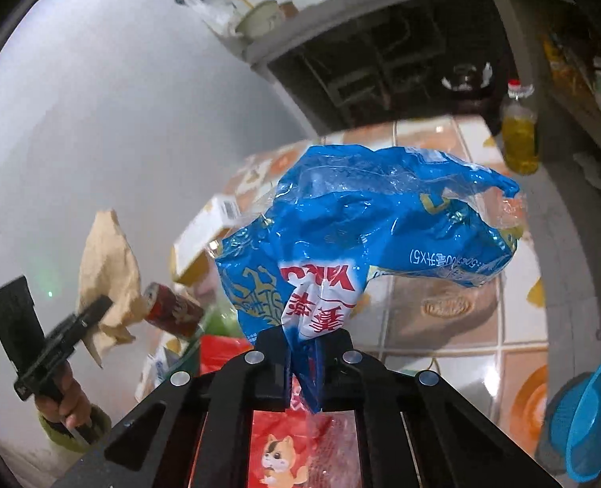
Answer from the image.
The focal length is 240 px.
does the camera sit more than 20 centimeters from the crinkled blue plastic wrapper at (363, 216)
A: Yes
B: No
B
depth from camera for the red packet at (283, 458)
A: 14.2 centimeters
B: 9.1 centimeters
C: 22.0 centimeters
A
What's the camera's distance to the table at (458, 338)?
A: 8.4 centimeters
B: 14.2 centimeters
B
How much greater is the camera distance to the surface at (422, 70) than to the surface at (170, 315)?
A: 96.7 centimeters
B: 166.8 centimeters
C: 287.8 centimeters
D: 56.0 centimeters
D
Measure how far the table at (458, 338) and the red packet at (283, 458) are from each other.
A: 9.8 centimeters
B: 16.8 centimeters
C: 5.8 centimeters
D: 28.7 centimeters
B
depth check: the surface at (149, 165) beyond the surface at (411, 311)?
A: No
B: Yes
B
What's the camera's distance to the surface at (442, 347)?
A: 9.7 centimeters
B: 14.6 centimeters
B
